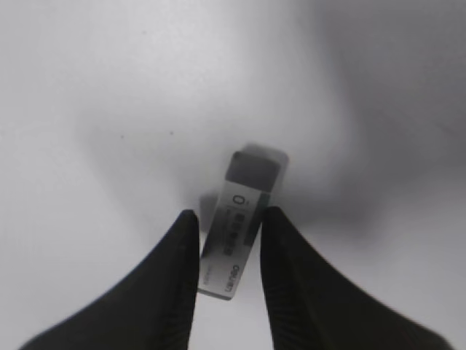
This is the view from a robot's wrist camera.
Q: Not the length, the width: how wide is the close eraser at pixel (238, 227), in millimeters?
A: 15 millimeters or so.
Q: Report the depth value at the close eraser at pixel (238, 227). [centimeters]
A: Somewhere near 11.5 centimeters.
